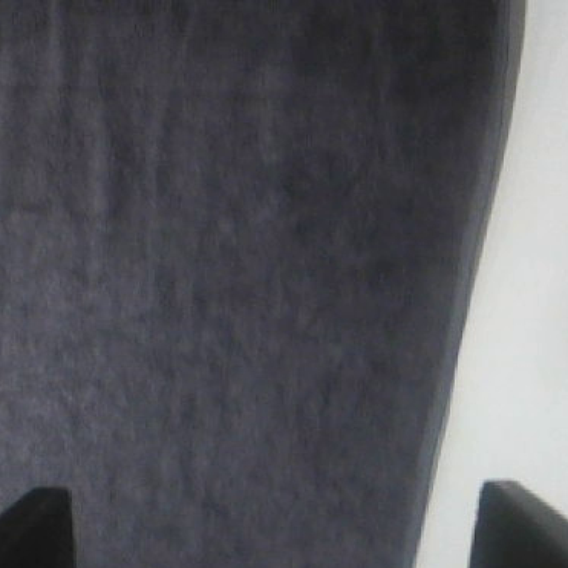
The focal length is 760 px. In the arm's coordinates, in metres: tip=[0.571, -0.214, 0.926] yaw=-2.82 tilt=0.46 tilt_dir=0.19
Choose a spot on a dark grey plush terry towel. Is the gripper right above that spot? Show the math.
Dark grey plush terry towel: pixel (181, 228)
Where the gripper would land: (484, 289)
Offset right in the image ≈ -0.133 m
Offset up in the image ≈ 0.012 m
Image right, in the arm's axes = (cos(yaw), sin(yaw)) = (cos(-2.82), sin(-2.82)) = (-0.949, -0.316)
Image up, in the arm's axes = (-sin(yaw), cos(yaw)) = (0.316, -0.949)
Move = offset right × image right + offset up × image up = -0.133 × (-0.949, -0.316) + 0.012 × (0.316, -0.949) = (0.130, 0.031) m
Target = tip + move = (0.571, -0.214) + (0.130, 0.031) = (0.701, -0.183) m
Distance to move = √(0.130² + 0.031²) = 0.134 m
Lined up (within 0.02 m)? 0.134 ≥ 0.02, so no
